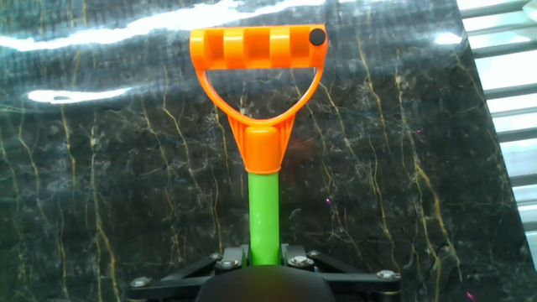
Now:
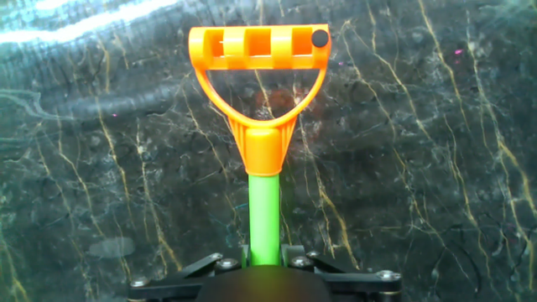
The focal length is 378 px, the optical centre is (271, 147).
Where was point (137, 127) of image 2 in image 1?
[93, 120]
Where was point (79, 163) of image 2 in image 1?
[35, 148]
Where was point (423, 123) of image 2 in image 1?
[350, 142]
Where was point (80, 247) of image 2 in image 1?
[21, 229]
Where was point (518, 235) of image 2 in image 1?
[428, 251]
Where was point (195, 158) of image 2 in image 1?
[143, 154]
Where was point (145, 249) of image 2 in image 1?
[83, 236]
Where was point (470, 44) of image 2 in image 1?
[397, 77]
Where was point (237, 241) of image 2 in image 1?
[171, 235]
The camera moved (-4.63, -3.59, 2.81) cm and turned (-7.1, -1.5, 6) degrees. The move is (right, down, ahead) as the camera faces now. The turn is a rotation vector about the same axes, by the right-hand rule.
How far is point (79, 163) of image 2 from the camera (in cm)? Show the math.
Match in image 1: (35, 148)
Lens distortion: small
Corrected for the turn = (35, 148) rotated by (7.1, 1.5, -6) degrees = (47, 125)
Disparity in y = 125 - 163 = -38 px
Pixels from centre = 125 - 147 = -22 px
Depth = (focal length * move down - pixels from centre * move ahead) / disparity = (378 * (-3.59) - (-22) * 2.81) / (-38) = (-1357.02 - (-61.82)) / (-38) = -1295.2 / (-38) = 34.1 cm
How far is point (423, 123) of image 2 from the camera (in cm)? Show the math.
Match in image 1: (350, 142)
Lens distortion: small
Corrected for the turn = (350, 142) rotated by (7.1, 1.5, -6) degrees = (358, 86)
Disparity in x = 358 - 423 = -65 px
Pixels from centre = 358 - 271 = 87 px
Depth = (focal length * move right - pixels from centre * move ahead) / disparity = (378 * (-4.63) - 87 * 2.81) / (-65) = (-1750.14 - 244.47) / (-65) = -1994.61 / (-65) = 30.7 cm
